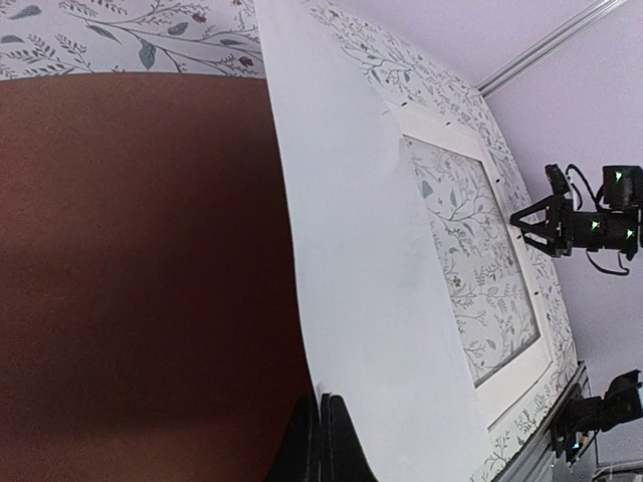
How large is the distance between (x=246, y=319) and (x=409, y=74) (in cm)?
48.7

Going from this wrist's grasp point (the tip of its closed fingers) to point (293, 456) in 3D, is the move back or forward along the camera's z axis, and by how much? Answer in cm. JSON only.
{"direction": "back", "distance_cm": 3.2}

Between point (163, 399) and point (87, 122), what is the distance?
184mm

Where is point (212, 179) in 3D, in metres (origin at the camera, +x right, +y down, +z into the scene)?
(-0.075, -0.040, 0.231)

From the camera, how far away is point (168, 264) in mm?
192

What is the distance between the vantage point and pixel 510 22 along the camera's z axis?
1.896 ft

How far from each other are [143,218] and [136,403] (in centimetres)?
10.9

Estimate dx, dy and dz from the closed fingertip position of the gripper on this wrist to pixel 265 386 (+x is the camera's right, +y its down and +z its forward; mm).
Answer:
(-33, 41, 104)

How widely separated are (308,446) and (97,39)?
314mm

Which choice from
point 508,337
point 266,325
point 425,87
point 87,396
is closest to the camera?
point 87,396

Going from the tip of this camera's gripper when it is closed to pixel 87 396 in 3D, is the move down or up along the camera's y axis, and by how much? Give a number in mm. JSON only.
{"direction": "down", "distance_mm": 31}

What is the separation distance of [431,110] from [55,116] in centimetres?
50.1

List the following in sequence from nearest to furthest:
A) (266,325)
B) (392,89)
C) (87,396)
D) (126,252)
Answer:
(87,396), (126,252), (266,325), (392,89)

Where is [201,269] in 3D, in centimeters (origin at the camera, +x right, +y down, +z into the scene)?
(-7.3, 2.1, 20.3)

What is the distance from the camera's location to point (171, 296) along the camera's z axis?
0.610 ft

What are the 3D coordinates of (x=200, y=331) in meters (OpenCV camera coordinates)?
(-0.069, 0.056, 0.188)

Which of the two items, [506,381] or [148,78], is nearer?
[148,78]

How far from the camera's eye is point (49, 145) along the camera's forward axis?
0.167 m

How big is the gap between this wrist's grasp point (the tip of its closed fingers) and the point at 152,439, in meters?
0.119

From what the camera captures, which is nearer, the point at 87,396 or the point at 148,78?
the point at 87,396

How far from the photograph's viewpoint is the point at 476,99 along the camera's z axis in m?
0.707

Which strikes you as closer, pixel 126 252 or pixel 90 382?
pixel 90 382

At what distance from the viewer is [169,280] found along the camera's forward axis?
189mm

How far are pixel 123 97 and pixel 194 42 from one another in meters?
0.104

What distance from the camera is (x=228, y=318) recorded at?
20.1 centimetres

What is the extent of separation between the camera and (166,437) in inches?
5.98

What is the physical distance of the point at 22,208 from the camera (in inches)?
5.78
